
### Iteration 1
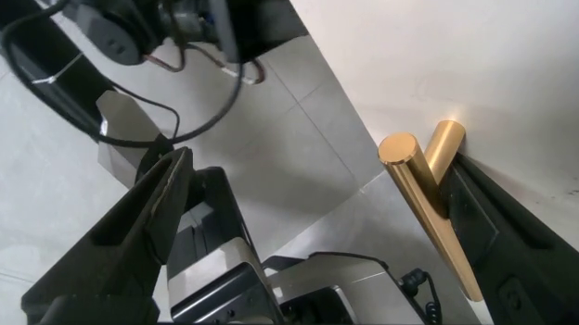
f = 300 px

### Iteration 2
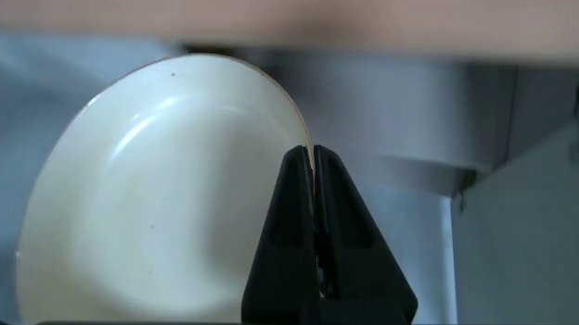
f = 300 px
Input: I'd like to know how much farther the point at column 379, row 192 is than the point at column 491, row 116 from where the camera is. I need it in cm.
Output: Approx. 41.0 centimeters
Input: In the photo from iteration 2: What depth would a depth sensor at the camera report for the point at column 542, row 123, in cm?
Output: Approx. 35.4 centimeters
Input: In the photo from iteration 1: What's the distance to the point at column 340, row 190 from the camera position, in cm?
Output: Approx. 91.1 centimeters
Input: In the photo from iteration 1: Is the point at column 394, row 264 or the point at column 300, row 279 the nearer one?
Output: The point at column 300, row 279
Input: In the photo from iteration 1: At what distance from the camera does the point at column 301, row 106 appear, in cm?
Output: Approx. 69.7 centimeters
